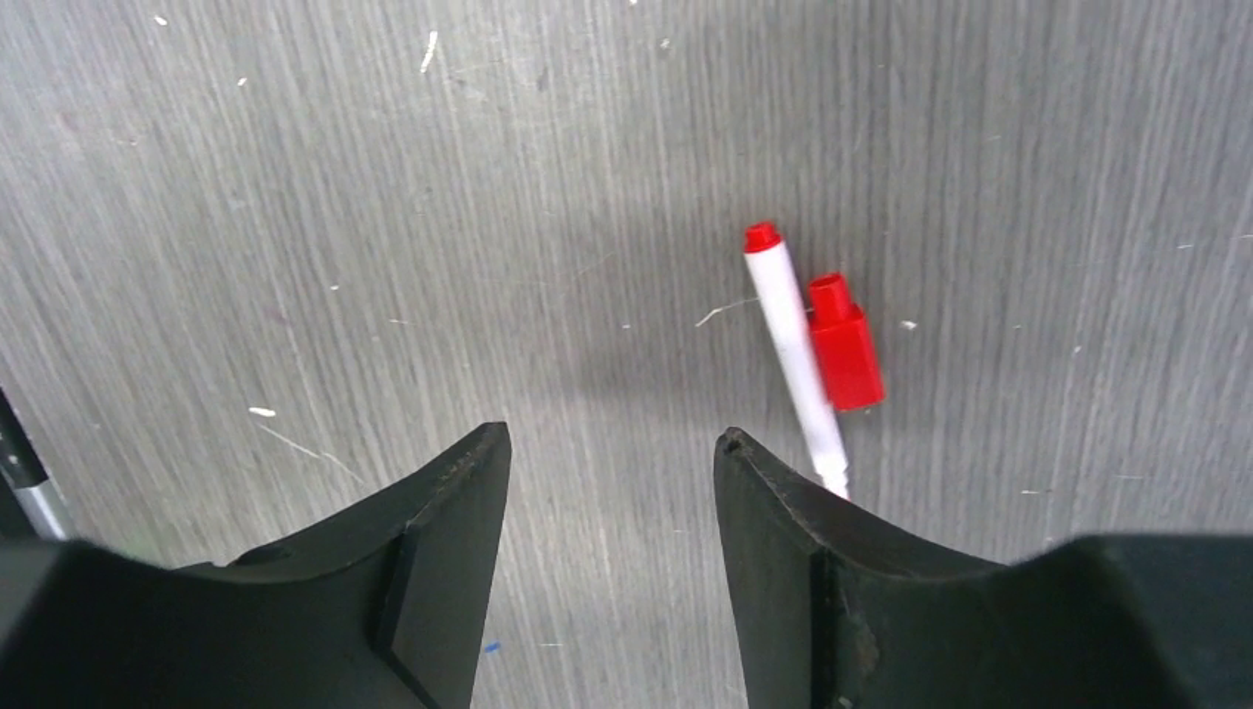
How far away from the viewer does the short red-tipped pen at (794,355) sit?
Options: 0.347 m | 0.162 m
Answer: 0.162 m
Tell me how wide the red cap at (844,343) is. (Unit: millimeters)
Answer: 14 mm
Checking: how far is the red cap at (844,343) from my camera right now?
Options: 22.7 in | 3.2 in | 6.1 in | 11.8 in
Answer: 6.1 in
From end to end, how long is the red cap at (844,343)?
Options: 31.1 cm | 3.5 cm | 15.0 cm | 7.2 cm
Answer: 3.5 cm
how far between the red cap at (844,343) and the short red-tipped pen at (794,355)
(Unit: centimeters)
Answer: 1.2 cm
